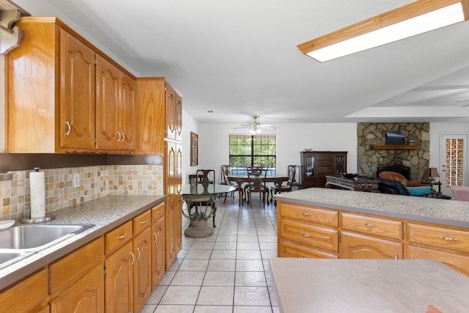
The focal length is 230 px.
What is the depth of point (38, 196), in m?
1.447
